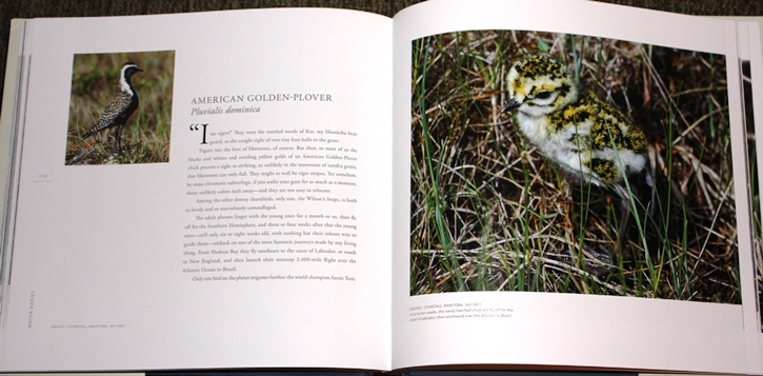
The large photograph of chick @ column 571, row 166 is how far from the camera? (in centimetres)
It's about 88.5 centimetres away.

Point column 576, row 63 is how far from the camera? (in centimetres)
It's about 90.7 centimetres away.

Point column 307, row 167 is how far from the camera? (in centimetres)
It's about 88.7 centimetres away.

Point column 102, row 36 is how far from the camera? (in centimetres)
It's about 93.8 centimetres away.

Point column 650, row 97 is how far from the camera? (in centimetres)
It's about 91.1 centimetres away.

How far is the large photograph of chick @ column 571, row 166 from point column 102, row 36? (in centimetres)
My estimate is 35.7 centimetres.

